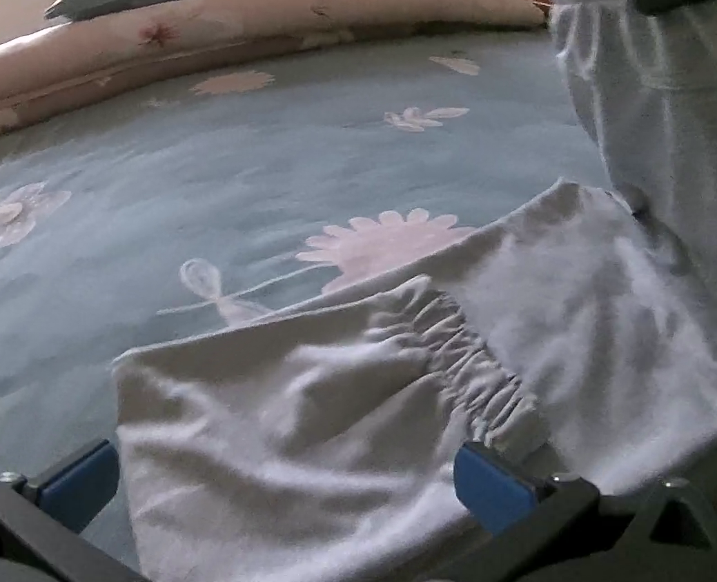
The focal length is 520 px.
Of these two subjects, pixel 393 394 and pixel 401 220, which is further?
pixel 401 220

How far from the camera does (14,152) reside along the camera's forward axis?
691 mm

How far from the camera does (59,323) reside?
34.6 cm

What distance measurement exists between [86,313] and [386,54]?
2.503 feet

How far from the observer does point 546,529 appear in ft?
0.247

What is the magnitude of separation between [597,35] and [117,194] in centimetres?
48.2

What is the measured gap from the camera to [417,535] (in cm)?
21.0

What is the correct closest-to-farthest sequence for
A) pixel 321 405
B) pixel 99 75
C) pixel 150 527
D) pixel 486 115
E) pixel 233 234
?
pixel 150 527
pixel 321 405
pixel 233 234
pixel 486 115
pixel 99 75

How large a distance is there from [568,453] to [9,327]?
0.411 m

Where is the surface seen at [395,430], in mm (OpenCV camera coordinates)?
(20, 72, 261)

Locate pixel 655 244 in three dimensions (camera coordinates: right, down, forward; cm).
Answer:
(25.3, -4.2, 38.2)

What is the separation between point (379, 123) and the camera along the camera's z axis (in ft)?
2.033

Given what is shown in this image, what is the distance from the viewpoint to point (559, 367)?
29.3 centimetres

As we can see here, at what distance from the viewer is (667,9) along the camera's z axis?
7.49 inches

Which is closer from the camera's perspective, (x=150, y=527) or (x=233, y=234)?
(x=150, y=527)

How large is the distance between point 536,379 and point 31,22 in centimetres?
253.0

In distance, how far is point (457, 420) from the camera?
0.250 metres
